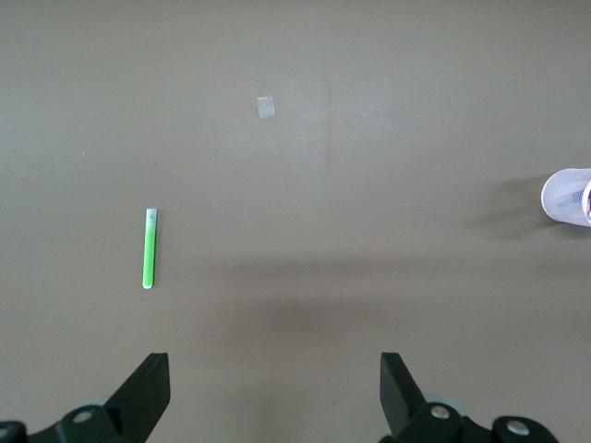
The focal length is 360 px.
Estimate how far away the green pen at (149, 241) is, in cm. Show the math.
Actual size ≈ 13.1 cm
Edge pixels: (147, 288), (151, 209)
Size in pixels = √((151 - 147)² + (288 - 209)²) = 79 px
Depth = focal length × actual size / size in pixels = 360 × 13.1 / 79 = 59.7 cm
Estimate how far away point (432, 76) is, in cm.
52.6
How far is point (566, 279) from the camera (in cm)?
55.2
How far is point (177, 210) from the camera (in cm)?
57.3
